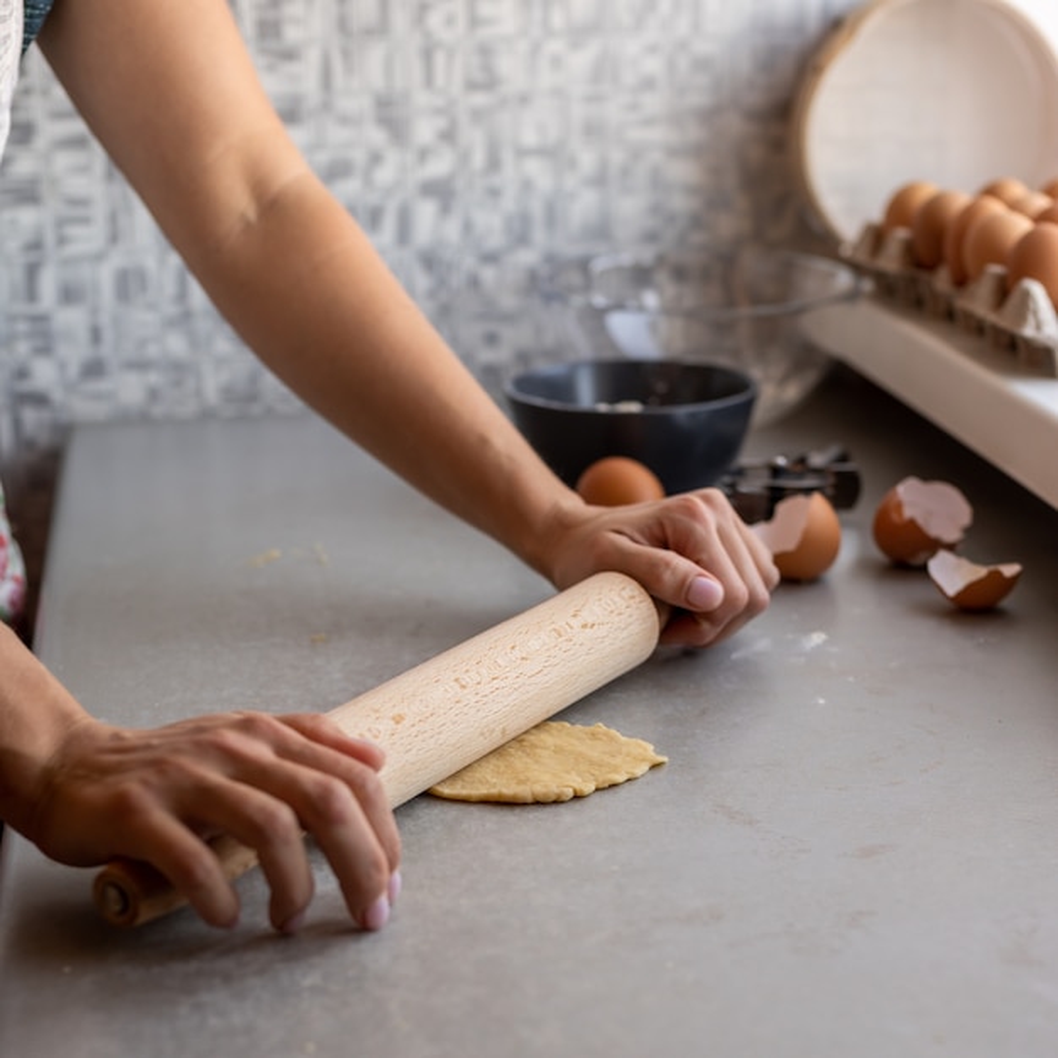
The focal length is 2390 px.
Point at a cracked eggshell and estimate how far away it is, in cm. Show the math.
Pixel: (920, 521)
Opposite edges: (874, 541), (967, 501)
Span in pixels = √((967 - 874)² + (541 - 501)²) = 101 px
Real span ≈ 5.4 cm
Distance from the camera = focal length × real span / span in pixels = 2390 × 5.4 / 101 = 127.8 cm
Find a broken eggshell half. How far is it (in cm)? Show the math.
Pixel: (972, 580)
Opposite edges: (927, 570), (1013, 587)
Span in pixels = √((1013 - 927)² + (587 - 570)²) = 88 px
Real span ≈ 4.4 cm
Distance from the camera = focal length × real span / span in pixels = 2390 × 4.4 / 88 = 119.5 cm
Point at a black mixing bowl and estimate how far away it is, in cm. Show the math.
Pixel: (636, 414)
Opposite edges: (511, 408), (747, 421)
Span in pixels = √((747 - 511)² + (421 - 408)²) = 236 px
Real span ≈ 13.5 cm
Distance from the camera = focal length × real span / span in pixels = 2390 × 13.5 / 236 = 136.7 cm
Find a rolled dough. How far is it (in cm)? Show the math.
Pixel: (551, 766)
Opposite edges: (430, 788), (653, 747)
Span in pixels = √((653 - 430)² + (788 - 747)²) = 227 px
Real span ≈ 9.8 cm
Distance from the camera = focal length × real span / span in pixels = 2390 × 9.8 / 227 = 103.2 cm
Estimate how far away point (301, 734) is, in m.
0.936
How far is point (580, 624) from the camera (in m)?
1.082
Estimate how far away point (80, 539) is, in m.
1.351
